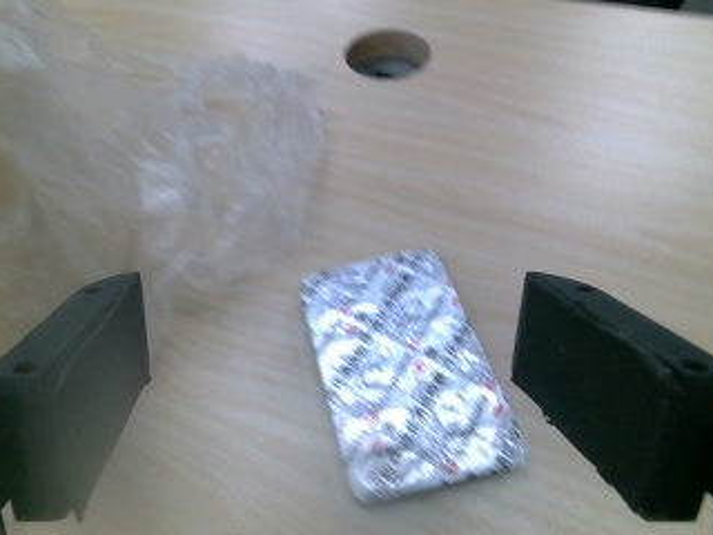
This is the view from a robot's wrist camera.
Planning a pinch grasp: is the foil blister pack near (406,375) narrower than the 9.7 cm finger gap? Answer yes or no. Yes
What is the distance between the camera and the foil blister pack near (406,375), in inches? 6.6 in
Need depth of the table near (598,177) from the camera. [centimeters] 21.8 cm
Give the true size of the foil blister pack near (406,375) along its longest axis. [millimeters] 86 mm
